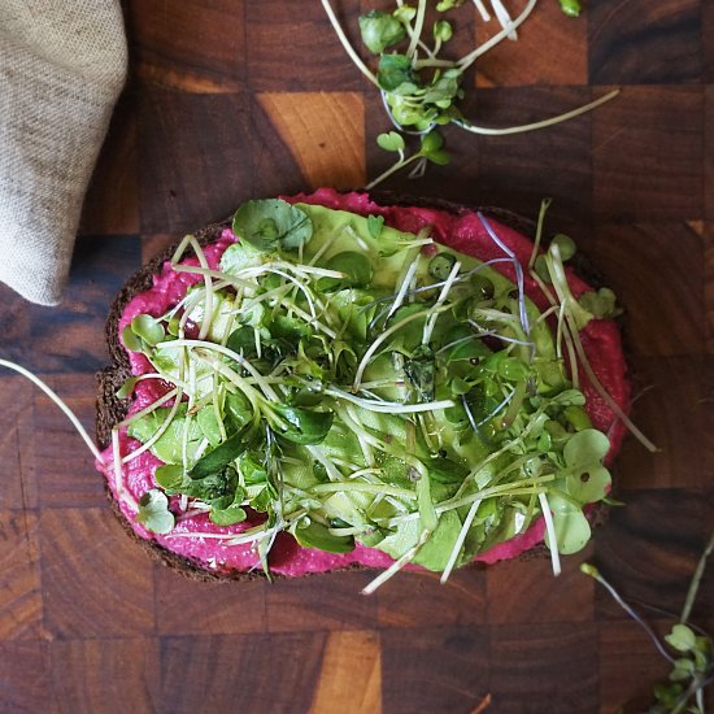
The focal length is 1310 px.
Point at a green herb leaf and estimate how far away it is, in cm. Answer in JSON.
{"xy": [273, 225], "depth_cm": 30.3}
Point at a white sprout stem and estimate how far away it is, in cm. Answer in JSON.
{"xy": [536, 123], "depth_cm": 33.9}
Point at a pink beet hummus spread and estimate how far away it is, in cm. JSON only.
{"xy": [284, 543], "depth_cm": 32.0}
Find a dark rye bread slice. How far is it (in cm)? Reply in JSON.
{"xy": [122, 371], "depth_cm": 32.5}
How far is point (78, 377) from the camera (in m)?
0.342
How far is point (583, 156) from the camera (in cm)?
34.2
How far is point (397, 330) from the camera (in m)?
0.295
